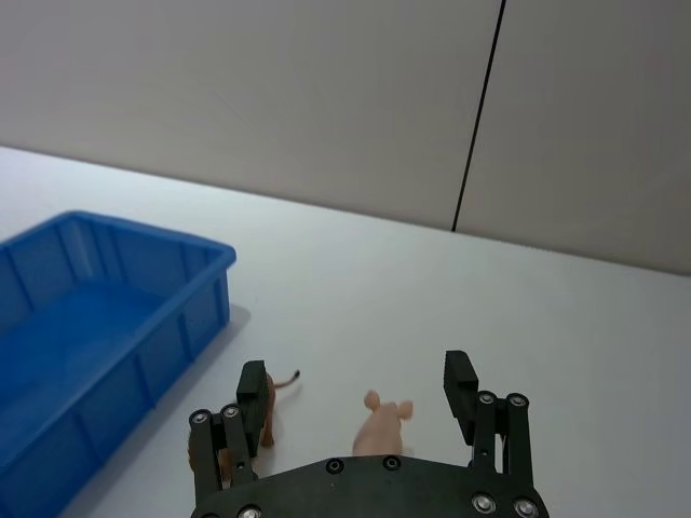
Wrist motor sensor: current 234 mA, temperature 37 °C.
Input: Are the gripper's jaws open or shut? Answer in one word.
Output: Open
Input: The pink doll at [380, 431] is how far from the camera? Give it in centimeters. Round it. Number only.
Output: 25
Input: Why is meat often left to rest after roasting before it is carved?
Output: Resting helps the meat keep more of its juices when it is cut.
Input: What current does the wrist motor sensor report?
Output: The wrist motor sensor reports a current of 234 mA.
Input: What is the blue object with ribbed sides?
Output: It is a plastic bin.
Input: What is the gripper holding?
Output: Nothing that can be seen.
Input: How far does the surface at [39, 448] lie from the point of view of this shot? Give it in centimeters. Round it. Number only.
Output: 20
